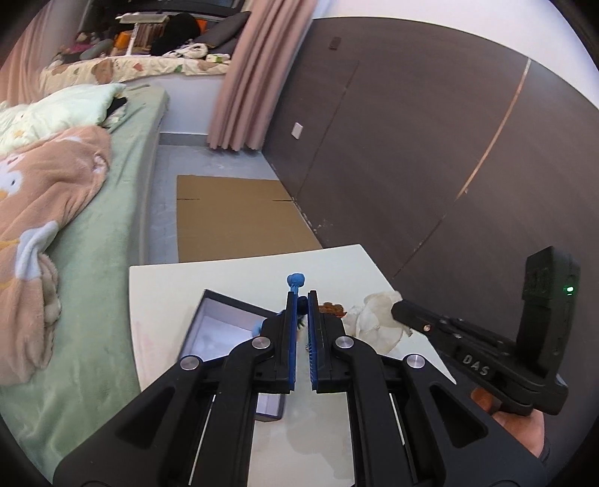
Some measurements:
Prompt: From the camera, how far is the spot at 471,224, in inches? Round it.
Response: Approx. 22 inches.

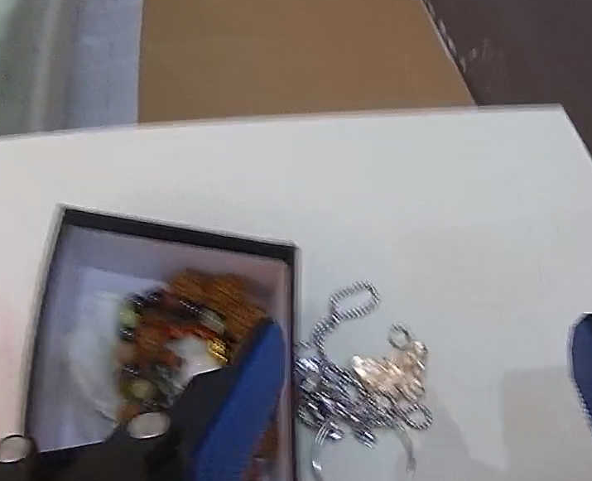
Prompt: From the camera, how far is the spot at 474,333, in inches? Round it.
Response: Approx. 11 inches.

